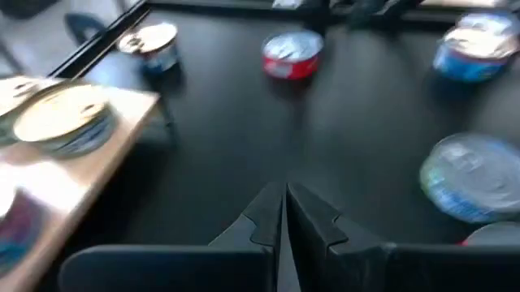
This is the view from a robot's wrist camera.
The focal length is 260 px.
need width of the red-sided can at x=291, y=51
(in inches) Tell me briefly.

My estimate is 3.1 inches.

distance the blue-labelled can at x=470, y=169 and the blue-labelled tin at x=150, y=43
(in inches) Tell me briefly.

Somewhere around 17.0 inches.

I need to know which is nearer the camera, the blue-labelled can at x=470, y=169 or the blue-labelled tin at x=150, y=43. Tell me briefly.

The blue-labelled can is closer to the camera.

